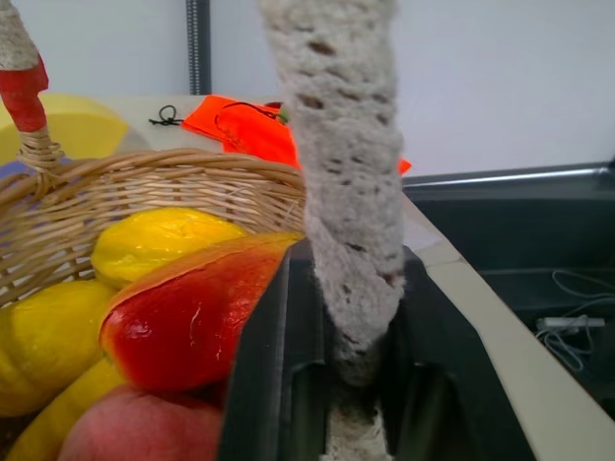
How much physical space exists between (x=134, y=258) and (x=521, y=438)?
0.180 metres

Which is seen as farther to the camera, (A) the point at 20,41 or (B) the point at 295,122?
(A) the point at 20,41

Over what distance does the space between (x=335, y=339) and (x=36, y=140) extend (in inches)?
7.73

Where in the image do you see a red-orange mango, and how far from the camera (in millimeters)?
[190,311], 129 millimeters

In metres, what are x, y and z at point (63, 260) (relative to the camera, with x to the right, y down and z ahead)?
(-0.132, 0.016, 0.208)

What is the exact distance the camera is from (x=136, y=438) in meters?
0.115

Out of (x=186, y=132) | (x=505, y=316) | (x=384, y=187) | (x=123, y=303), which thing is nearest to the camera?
(x=384, y=187)

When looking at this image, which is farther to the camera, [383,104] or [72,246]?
[72,246]

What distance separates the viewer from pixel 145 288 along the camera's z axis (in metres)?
0.137

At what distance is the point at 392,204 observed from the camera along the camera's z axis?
6.1cm

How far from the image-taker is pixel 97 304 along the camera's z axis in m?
0.186

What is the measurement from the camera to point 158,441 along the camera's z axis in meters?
0.115

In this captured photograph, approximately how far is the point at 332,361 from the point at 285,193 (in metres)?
0.181

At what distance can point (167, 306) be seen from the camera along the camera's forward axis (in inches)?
5.15

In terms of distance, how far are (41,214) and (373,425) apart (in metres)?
0.206

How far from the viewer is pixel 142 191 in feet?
0.752

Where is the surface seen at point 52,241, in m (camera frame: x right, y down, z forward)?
(-0.136, 0.006, 0.203)

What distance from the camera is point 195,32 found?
2.473 feet

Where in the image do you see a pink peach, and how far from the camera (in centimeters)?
(141, 433), 11.6 centimeters
